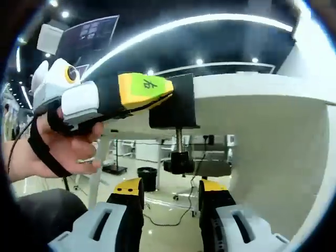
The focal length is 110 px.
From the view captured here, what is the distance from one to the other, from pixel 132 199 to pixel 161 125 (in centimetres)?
7.7

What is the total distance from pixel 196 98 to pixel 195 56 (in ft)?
10.522

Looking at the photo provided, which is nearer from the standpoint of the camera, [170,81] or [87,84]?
[87,84]

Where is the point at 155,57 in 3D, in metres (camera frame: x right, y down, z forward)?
(-0.487, -1.929, 2.664)

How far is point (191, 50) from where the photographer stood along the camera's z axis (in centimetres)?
238.5

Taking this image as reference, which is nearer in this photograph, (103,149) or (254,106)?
(254,106)

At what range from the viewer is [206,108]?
0.133 m

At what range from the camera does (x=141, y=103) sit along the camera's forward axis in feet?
0.279

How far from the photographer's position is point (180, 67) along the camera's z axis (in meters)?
3.003

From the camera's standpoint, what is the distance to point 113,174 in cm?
154.0

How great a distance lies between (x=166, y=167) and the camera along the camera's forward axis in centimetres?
12.8

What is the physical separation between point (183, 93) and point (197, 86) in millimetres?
18

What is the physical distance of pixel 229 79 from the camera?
95 mm

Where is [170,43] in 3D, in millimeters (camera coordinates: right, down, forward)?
(-52, -2025, 2181)

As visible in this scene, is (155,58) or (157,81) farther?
(155,58)

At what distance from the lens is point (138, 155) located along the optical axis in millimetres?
2782

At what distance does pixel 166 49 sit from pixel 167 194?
10.061 ft
